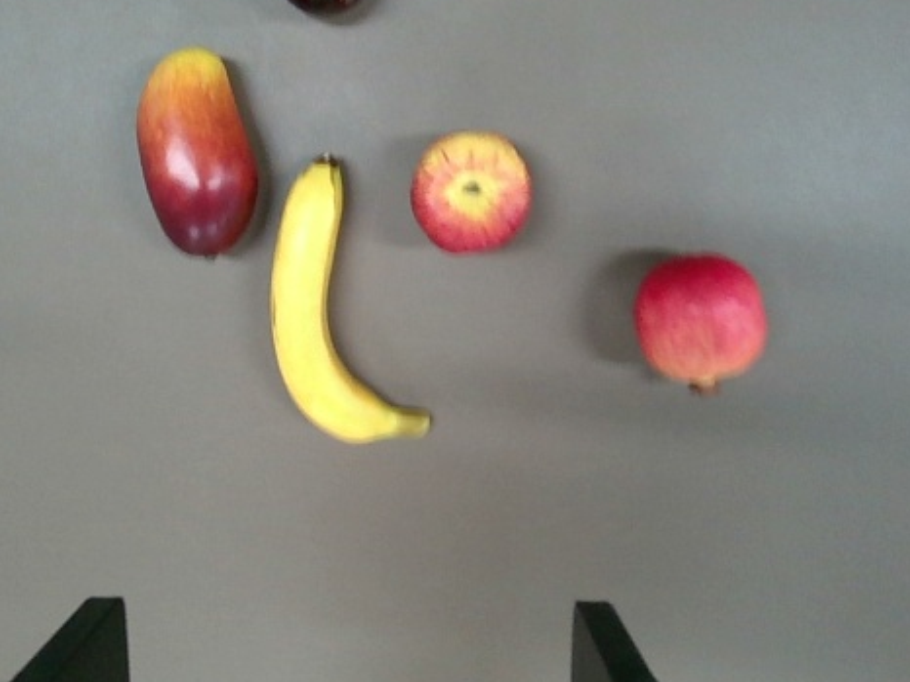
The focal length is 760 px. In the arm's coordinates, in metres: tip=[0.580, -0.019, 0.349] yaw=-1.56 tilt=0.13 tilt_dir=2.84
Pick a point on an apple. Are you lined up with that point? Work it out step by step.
Apple: at (473, 192)
Where the gripper would land: (403, 333)
Gap right in the picture: about 0.043 m
Gap up in the picture: about 0.094 m
Picture right, in the arm's axes = (cos(yaw), sin(yaw)) = (cos(-1.56), sin(-1.56)) = (0.011, -1.000)
Picture up, in the arm's axes = (-sin(yaw), cos(yaw)) = (1.000, 0.011)
Move = gap right * picture right + gap up * picture up = 0.043 * (0.011, -1.000) + 0.094 * (1.000, 0.011) = (0.094, -0.042) m
New position = tip + move = (0.580, -0.019) + (0.094, -0.042) = (0.674, -0.061) m
Length of the move = sqrt(0.094^2 + (-0.042)^2) = 0.103 m
Lined up (within 0.02 m)? 0.103 >= 0.02, so no
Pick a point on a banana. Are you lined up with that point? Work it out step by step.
Banana: at (319, 317)
Where the gripper would land: (403, 333)
Gap right in the picture: about -0.052 m
Gap up in the picture: about 0.018 m
Picture right, in the arm's axes = (cos(yaw), sin(yaw)) = (cos(-1.56), sin(-1.56)) = (0.011, -1.000)
Picture up, in the arm's axes = (-sin(yaw), cos(yaw)) = (1.000, 0.011)
Move = gap right * picture right + gap up * picture up = -0.052 * (0.011, -1.000) + 0.018 * (1.000, 0.011) = (0.017, 0.052) m
New position = tip + move = (0.580, -0.019) + (0.017, 0.052) = (0.597, 0.033) m
Length of the move = sqrt(0.017^2 + 0.052^2) = 0.055 m
Lined up (within 0.02 m)? 0.055 >= 0.02, so no
